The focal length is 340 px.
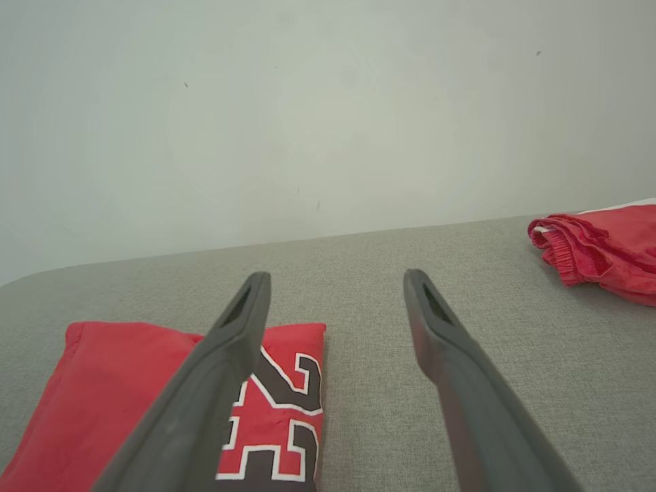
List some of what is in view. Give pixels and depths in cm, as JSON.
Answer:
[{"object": "garment", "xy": [103, 383], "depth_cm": 22.4}]

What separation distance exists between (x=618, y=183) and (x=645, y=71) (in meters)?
0.18

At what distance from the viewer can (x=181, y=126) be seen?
653 mm

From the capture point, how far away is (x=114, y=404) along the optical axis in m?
0.21

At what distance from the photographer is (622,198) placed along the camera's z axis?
1.885 ft

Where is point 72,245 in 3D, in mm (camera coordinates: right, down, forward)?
(-587, 0, 795)

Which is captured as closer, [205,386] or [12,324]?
[205,386]

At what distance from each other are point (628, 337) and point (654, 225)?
13.8 centimetres

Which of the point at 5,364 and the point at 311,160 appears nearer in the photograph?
the point at 5,364

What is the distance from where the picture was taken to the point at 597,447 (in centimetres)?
16.7

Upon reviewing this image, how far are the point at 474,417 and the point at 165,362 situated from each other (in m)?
0.22

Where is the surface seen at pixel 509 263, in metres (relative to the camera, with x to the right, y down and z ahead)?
(0.191, 0.018, 0.341)

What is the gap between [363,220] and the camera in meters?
0.67

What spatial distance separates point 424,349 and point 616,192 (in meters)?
0.71

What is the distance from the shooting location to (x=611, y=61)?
502 millimetres

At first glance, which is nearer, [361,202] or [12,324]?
[12,324]

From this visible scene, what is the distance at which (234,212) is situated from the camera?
705mm

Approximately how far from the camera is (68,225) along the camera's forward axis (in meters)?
0.77
